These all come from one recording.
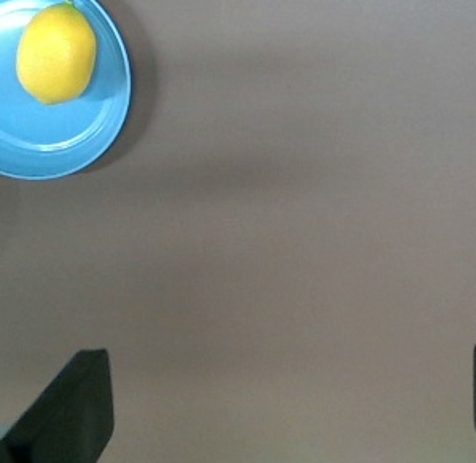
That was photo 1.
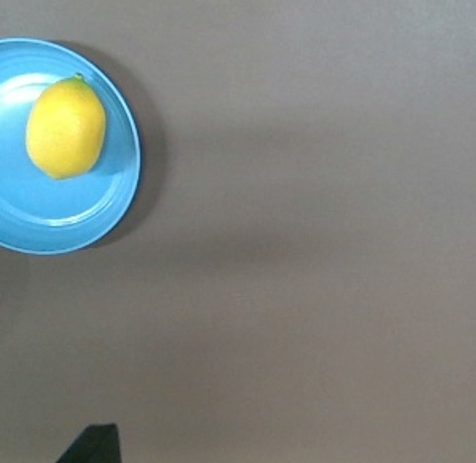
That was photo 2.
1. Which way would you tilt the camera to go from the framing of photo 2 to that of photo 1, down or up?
Down.
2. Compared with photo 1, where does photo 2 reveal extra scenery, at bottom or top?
Top.
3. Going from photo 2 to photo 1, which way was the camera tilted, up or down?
Down.
